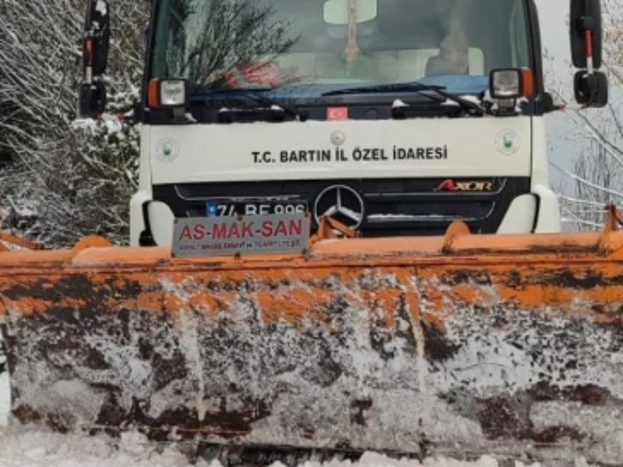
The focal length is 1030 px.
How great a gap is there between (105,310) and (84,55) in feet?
6.16

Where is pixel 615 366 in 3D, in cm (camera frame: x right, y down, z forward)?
(114, 50, 387)

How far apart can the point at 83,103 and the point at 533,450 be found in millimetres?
3124

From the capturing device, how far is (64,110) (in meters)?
18.9

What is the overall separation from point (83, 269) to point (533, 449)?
1.94 m

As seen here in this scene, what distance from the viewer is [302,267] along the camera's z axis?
4017 millimetres

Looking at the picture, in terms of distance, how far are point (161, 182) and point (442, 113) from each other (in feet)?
4.66

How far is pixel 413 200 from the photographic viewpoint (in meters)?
4.93

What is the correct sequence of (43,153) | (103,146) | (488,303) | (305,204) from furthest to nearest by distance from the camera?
1. (43,153)
2. (103,146)
3. (305,204)
4. (488,303)

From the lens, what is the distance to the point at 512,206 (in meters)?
4.93

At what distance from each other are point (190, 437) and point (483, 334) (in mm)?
1324

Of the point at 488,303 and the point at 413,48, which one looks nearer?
the point at 488,303

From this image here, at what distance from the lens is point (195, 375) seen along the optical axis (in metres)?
4.38

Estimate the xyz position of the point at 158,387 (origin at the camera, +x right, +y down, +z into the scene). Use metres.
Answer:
(-0.65, 0.65, 4.44)

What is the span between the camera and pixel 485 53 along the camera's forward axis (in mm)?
5157

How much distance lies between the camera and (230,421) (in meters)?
4.35

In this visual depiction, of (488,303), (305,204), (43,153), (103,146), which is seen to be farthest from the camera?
(43,153)

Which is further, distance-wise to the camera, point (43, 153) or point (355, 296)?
point (43, 153)

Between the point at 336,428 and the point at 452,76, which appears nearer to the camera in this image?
the point at 336,428

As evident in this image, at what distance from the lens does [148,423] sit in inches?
176

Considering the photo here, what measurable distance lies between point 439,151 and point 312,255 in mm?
1214

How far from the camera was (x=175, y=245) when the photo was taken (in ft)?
13.6

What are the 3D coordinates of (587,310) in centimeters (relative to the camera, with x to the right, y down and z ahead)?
(103, 29, 385)
